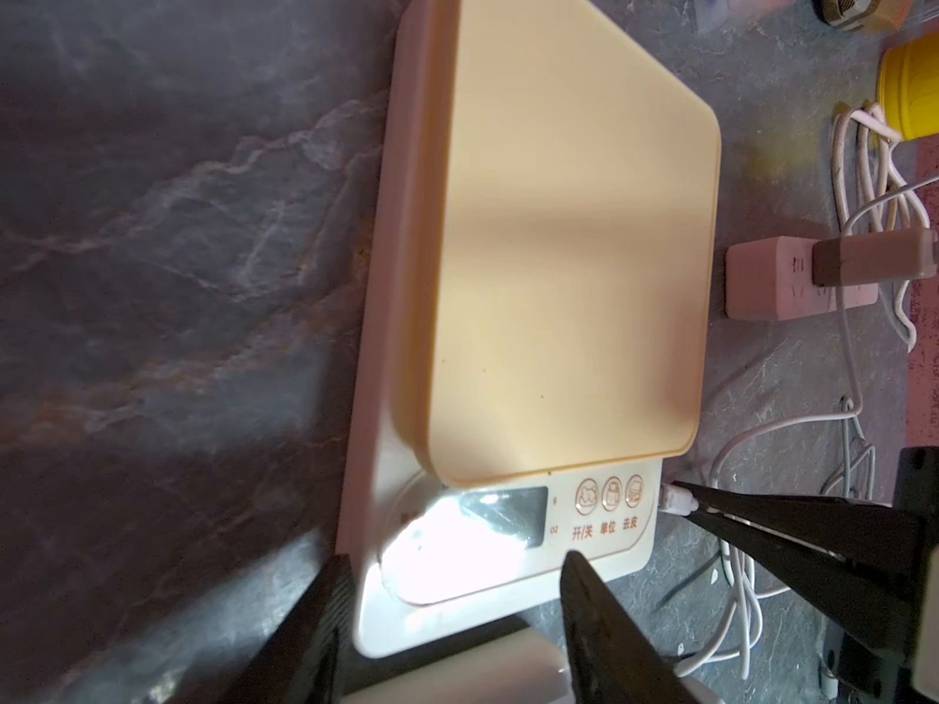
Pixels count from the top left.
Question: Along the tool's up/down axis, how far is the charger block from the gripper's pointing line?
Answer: 1.5 centimetres up

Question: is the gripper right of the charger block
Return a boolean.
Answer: false

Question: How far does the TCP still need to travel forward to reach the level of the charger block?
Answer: 14.7 centimetres

